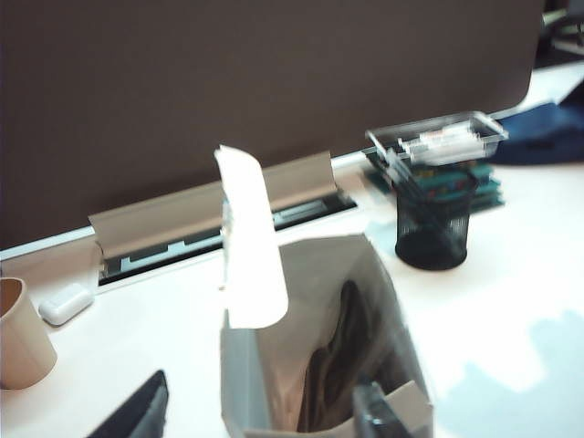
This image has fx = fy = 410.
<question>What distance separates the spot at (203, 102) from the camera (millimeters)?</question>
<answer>595 mm.</answer>
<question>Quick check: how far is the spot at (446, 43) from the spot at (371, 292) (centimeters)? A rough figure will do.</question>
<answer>57 cm.</answer>
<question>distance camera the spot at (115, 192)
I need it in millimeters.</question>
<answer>620 mm.</answer>
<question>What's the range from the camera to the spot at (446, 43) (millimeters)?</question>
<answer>671 mm.</answer>
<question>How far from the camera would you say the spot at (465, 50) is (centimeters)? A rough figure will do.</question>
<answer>69 cm.</answer>
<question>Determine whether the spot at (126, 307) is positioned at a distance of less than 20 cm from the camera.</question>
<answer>No.</answer>
